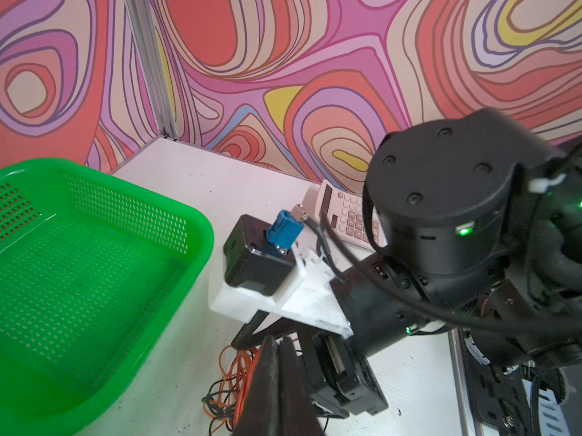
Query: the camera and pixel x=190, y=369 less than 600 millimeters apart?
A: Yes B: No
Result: A
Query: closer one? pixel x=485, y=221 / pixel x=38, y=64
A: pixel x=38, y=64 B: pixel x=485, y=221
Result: B
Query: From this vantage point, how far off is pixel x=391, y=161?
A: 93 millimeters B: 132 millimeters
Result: B
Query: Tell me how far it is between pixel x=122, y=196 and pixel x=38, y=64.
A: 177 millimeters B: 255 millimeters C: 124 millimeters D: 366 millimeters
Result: B
